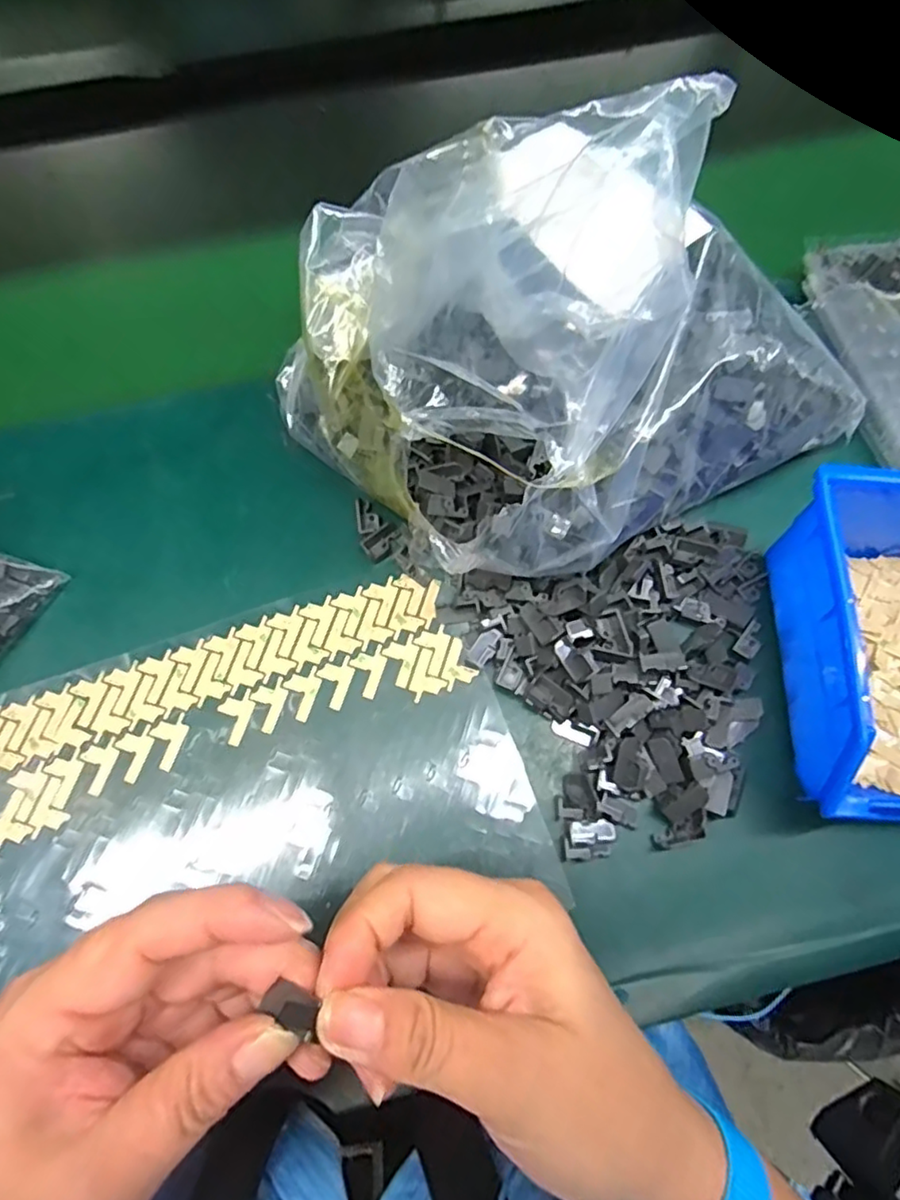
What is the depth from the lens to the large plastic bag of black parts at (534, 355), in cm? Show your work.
Edge pixels: (297, 442), (748, 257)
Actual size across the view ≈ 22.4 cm
Size in pixels = √((748 − 297)² + (442 − 257)²) = 487 px
Focal length ≈ 620 px
Depth = focal length × actual size / size in pixels = 620 × 22.4 / 487 = 28.5 cm
